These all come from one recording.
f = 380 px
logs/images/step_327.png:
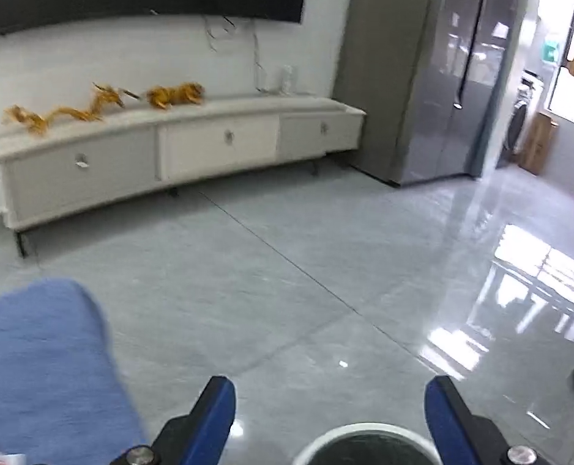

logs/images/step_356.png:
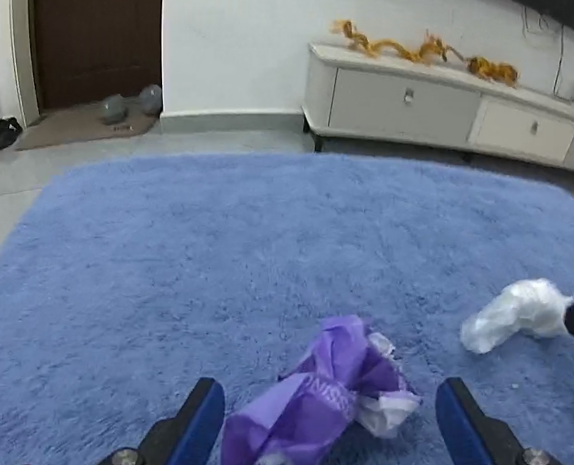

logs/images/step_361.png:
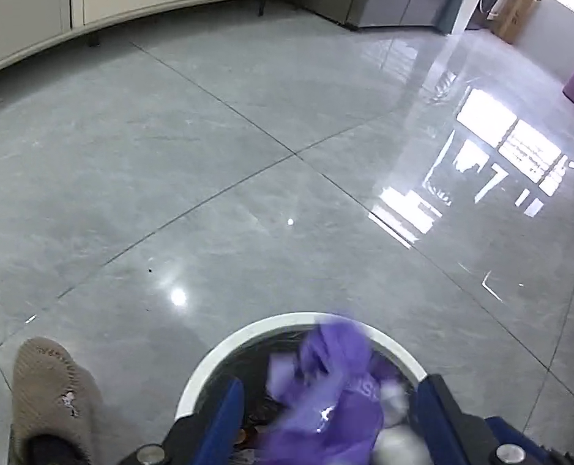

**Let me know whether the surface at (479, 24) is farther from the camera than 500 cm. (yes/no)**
no

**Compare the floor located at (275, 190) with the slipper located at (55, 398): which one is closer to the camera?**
slipper

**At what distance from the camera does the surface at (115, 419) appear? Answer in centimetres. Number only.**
47

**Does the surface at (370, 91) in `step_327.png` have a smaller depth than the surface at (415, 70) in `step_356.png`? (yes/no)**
no

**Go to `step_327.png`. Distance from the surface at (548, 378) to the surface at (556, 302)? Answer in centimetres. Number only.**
53

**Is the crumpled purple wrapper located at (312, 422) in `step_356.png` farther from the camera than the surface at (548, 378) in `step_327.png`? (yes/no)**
no

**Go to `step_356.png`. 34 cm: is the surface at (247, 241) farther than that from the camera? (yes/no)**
no

